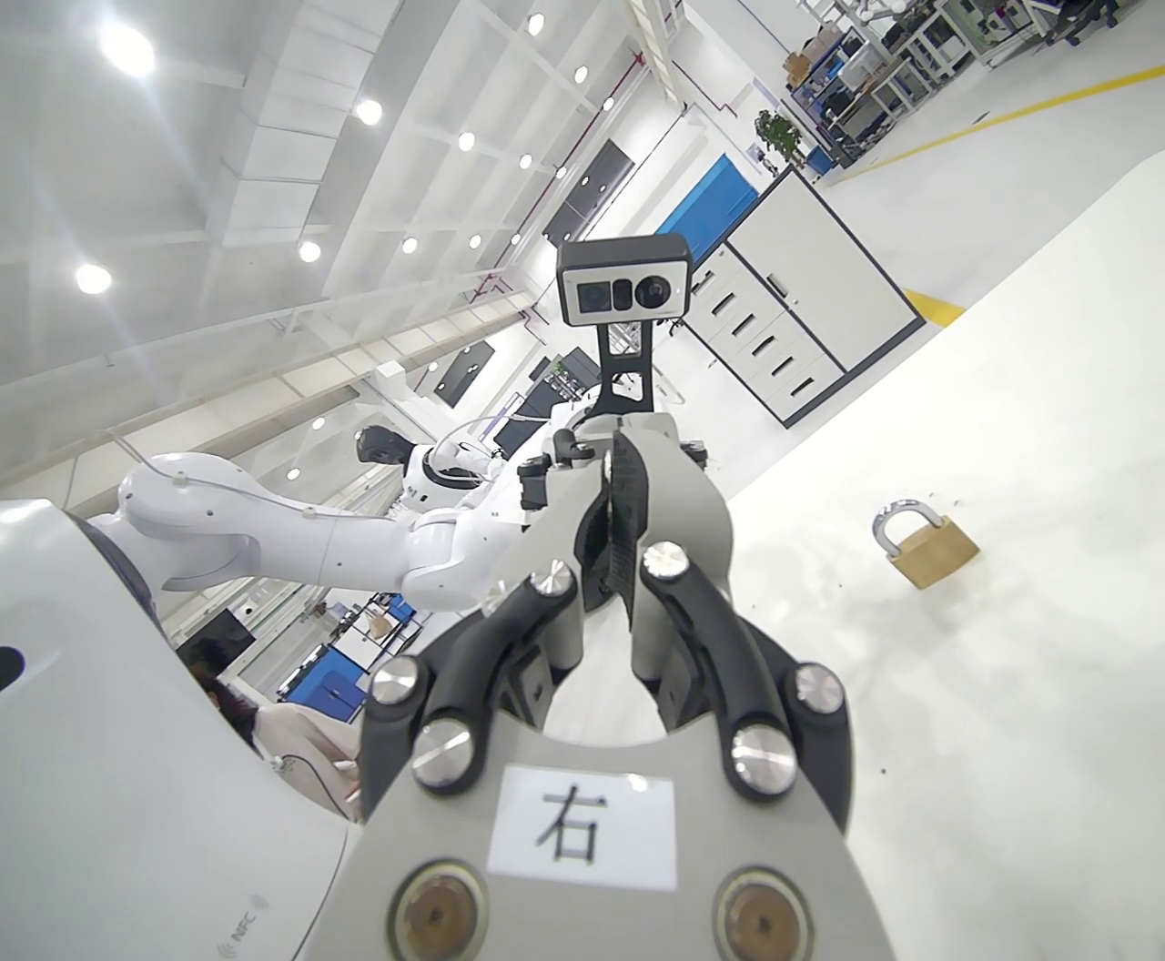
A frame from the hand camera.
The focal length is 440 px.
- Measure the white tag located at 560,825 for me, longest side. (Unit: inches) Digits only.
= 0.9
